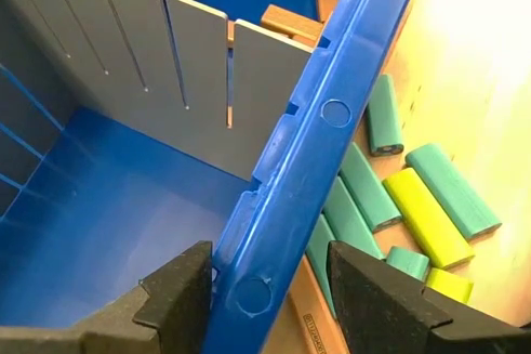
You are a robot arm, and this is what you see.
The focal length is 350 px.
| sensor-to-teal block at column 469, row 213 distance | 235 mm |
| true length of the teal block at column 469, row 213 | 74 mm |
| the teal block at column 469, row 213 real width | 24 mm |
